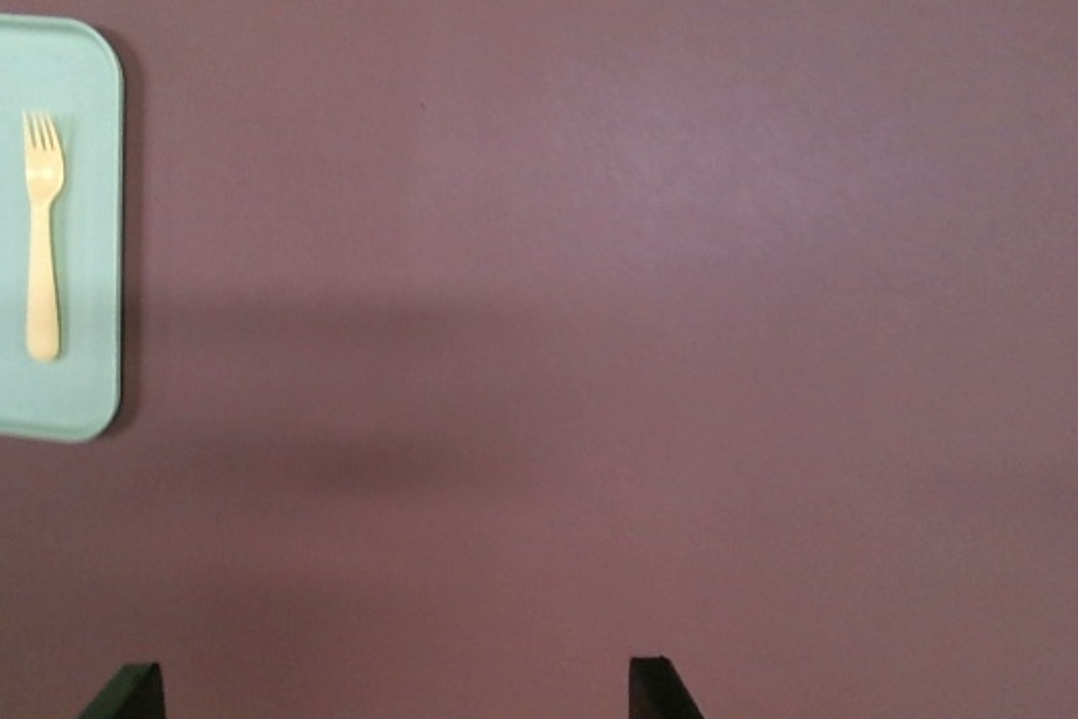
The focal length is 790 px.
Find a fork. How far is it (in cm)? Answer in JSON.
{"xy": [43, 154], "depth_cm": 49.7}
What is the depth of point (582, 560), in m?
0.511
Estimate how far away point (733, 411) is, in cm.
48.2
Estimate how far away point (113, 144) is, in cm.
49.2
